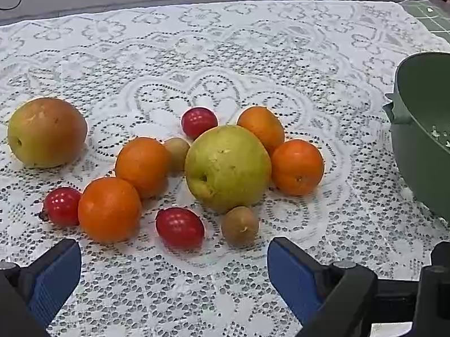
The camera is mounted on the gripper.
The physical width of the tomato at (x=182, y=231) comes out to 0.033 meters.
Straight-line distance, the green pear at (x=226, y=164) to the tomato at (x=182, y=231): 0.054 meters.
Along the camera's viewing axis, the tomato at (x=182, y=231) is 0.283 meters out.
